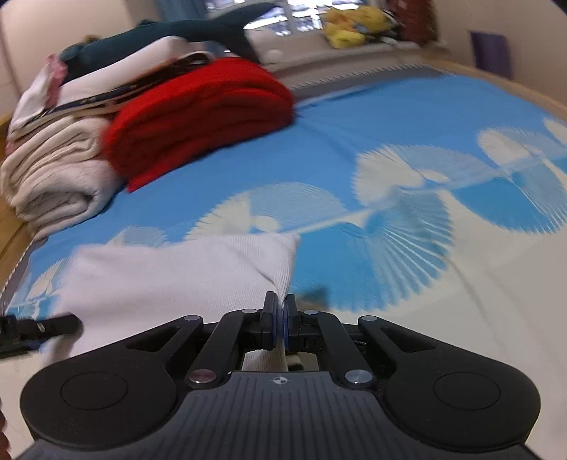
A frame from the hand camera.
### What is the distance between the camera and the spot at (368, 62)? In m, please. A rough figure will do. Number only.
1.02

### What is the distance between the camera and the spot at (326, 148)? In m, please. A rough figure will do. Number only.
0.55

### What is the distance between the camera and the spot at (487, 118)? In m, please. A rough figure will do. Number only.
0.48

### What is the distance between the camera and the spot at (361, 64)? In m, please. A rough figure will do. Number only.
1.03

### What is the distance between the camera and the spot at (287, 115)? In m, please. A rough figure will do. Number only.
0.71

